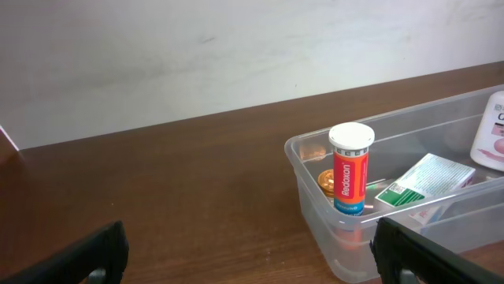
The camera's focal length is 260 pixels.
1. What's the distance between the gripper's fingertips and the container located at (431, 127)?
approx 31.6 cm
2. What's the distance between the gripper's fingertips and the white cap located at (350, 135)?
approx 14.2 cm
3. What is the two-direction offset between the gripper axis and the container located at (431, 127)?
right 22.1 cm, then down 4.9 cm
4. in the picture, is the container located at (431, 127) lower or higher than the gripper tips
higher
